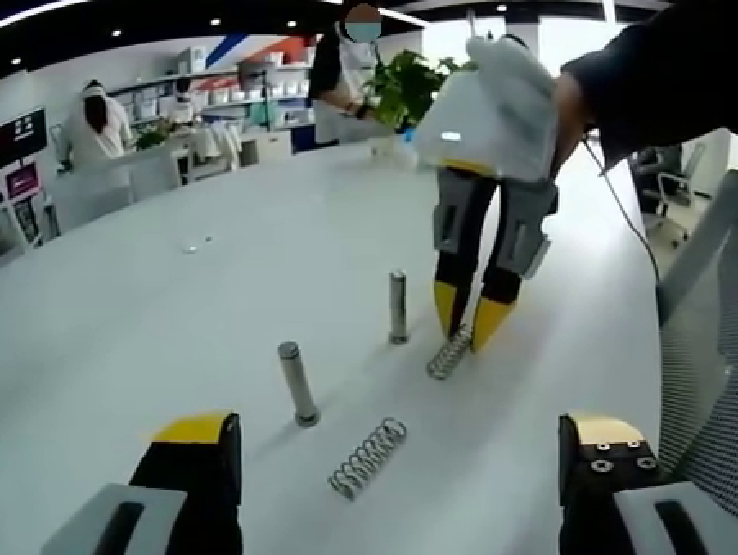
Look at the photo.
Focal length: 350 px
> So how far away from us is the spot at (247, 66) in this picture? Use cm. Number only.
288
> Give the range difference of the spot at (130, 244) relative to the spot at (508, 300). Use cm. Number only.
31
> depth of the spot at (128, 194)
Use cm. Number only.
87
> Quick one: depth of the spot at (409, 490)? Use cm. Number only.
16
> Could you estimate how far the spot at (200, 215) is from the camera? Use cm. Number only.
65
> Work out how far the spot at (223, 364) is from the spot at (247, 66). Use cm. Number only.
360
